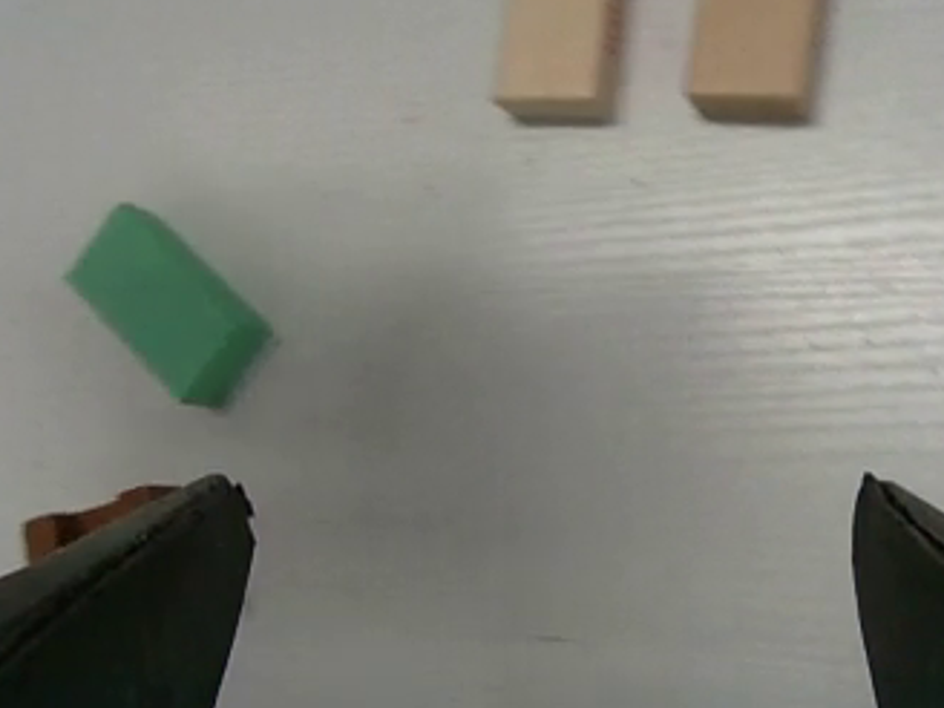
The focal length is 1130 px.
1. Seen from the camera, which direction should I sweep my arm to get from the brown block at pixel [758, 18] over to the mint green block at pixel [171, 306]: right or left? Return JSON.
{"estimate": "left"}
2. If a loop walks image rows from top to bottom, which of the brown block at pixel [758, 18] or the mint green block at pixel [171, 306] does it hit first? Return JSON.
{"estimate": "the brown block"}
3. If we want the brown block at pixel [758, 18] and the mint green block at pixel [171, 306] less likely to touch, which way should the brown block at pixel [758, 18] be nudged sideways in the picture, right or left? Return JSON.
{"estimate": "right"}
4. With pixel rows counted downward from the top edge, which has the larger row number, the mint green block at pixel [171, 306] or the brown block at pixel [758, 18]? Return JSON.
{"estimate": "the mint green block"}
